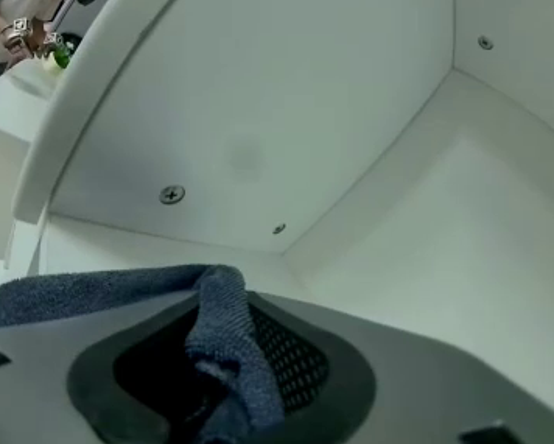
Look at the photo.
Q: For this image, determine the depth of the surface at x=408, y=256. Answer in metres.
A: 0.228 metres
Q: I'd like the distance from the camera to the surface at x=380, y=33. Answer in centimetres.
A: 11.8 centimetres
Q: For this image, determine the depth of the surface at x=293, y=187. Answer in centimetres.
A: 19.1 centimetres
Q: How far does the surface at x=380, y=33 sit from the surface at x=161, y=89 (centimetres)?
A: 13.9 centimetres
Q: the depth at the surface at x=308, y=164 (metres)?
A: 0.179 metres
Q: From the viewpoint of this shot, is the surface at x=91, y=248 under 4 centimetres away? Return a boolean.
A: false
